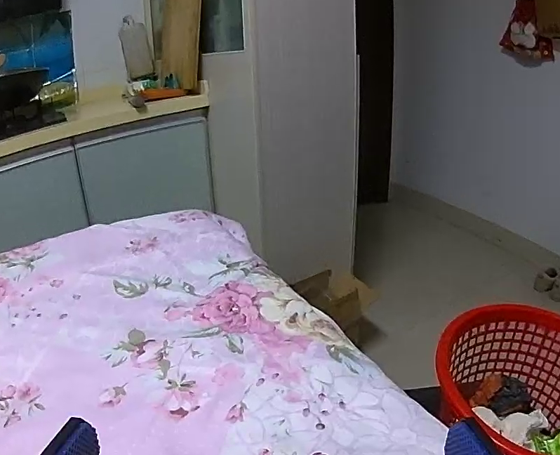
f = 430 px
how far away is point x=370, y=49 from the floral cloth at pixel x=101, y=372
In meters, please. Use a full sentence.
The 3D distance between the floral cloth at pixel x=101, y=372 and point x=370, y=49 comes to 2.288 meters.
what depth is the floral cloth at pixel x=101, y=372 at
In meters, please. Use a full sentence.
The range from the camera to the floral cloth at pixel x=101, y=372 is 0.301 meters.
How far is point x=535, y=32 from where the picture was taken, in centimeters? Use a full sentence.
The range from the camera to point x=535, y=32 is 149.3 centimeters.
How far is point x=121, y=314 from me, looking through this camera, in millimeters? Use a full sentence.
Looking through the camera, point x=121, y=314 is about 369 millimeters away.
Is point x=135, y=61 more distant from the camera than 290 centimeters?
No.
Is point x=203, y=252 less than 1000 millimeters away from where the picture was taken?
Yes.
